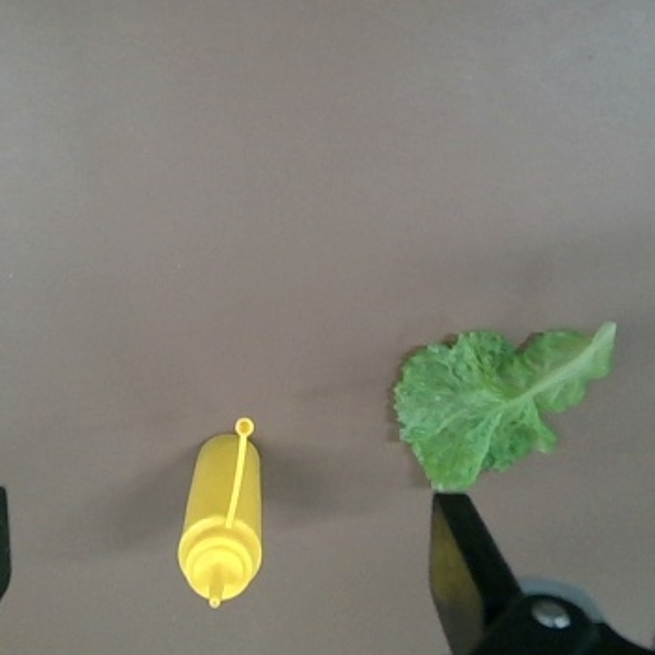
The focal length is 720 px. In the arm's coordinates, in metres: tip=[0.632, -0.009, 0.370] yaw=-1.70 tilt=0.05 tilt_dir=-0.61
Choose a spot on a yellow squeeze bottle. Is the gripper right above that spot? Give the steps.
Yellow squeeze bottle: at (221, 521)
Where the gripper would land: (241, 292)
Offset right in the image: about -0.012 m
Offset up in the image: about -0.116 m
Image right, in the arm's axes = (cos(yaw), sin(yaw)) = (cos(-1.70), sin(-1.70)) = (-0.129, -0.992)
Image up, in the arm's axes = (-sin(yaw), cos(yaw)) = (0.992, -0.129)
Move = offset right * image right + offset up * image up = -0.012 * (-0.129, -0.992) + (-0.116) * (0.992, -0.129) = (-0.114, 0.027) m
New position = tip + move = (0.632, -0.009) + (-0.114, 0.027) = (0.518, 0.018) m
Length of the move = sqrt((-0.114)^2 + 0.027^2) = 0.117 m
Lined up (within 0.02 m)? 0.117 >= 0.02, so no
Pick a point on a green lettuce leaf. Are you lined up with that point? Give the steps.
Green lettuce leaf: at (491, 398)
Where the gripper would land: (241, 292)
Offset right in the image: about 0.183 m
Offset up in the image: about -0.080 m
Image right, in the arm's axes = (cos(yaw), sin(yaw)) = (cos(-1.70), sin(-1.70)) = (-0.129, -0.992)
Image up, in the arm's axes = (-sin(yaw), cos(yaw)) = (0.992, -0.129)
Move = offset right * image right + offset up * image up = 0.183 * (-0.129, -0.992) + (-0.080) * (0.992, -0.129) = (-0.103, -0.171) m
New position = tip + move = (0.632, -0.009) + (-0.103, -0.171) = (0.529, -0.180) m
Length of the move = sqrt((-0.103)^2 + (-0.171)^2) = 0.200 m
Lined up (within 0.02 m)? 0.200 >= 0.02, so no
